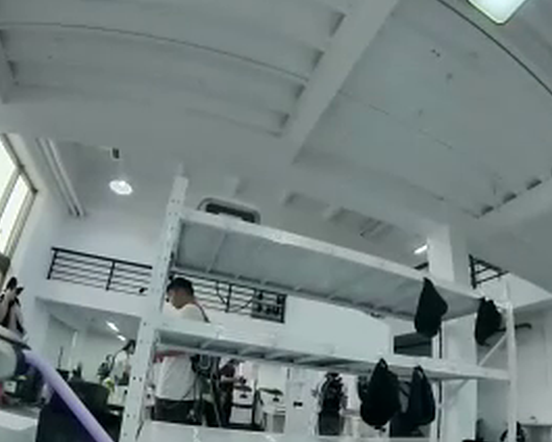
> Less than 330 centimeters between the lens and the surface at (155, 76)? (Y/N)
Y.
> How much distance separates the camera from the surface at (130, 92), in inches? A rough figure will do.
74 inches.
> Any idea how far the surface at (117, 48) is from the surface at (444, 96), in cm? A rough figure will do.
183 centimeters.
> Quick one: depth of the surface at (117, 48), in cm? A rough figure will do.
163 centimeters.
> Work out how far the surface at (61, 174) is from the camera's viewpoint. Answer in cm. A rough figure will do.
555 centimeters.
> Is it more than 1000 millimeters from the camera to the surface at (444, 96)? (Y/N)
Y.
